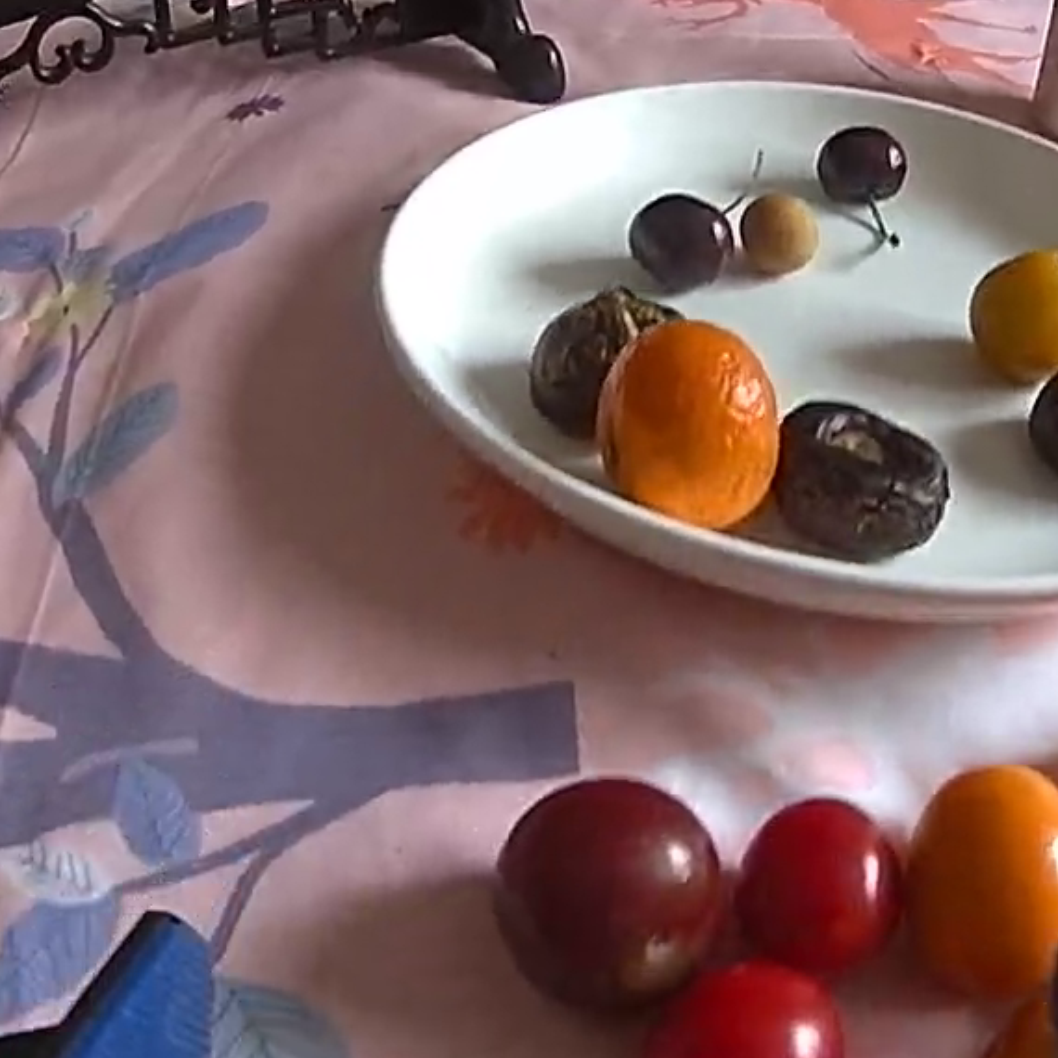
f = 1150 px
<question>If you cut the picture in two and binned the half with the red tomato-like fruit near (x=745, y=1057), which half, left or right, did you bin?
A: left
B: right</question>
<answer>B</answer>
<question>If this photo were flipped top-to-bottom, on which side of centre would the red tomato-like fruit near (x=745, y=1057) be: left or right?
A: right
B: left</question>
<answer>A</answer>
